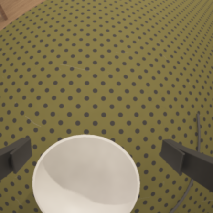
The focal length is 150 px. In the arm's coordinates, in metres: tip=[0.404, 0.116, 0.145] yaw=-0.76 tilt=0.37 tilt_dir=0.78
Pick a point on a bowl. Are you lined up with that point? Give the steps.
Bowl: pixel (86, 177)
Spot straight below the gripper: (93, 148)
Error right in the image ~ -0.008 m
Error up in the image ~ -0.045 m
Image right, in the arm's axes = (cos(yaw), sin(yaw)) = (cos(-0.76), sin(-0.76)) = (0.725, -0.689)
Image up, in the arm's axes = (-sin(yaw), cos(yaw)) = (0.689, 0.725)
Move = error right * image right + error up * image up = -0.008 * (0.725, -0.689) + (-0.045) * (0.689, 0.725) = (-0.037, -0.027) m
Goal = tip + move = (0.404, 0.116) + (-0.037, -0.027) = (0.367, 0.089) m
Distance to move = sqrt((-0.037)**2 + (-0.027)**2) = 0.046 m
Lined up (within 0.02 m)? 0.046 >= 0.02, so no
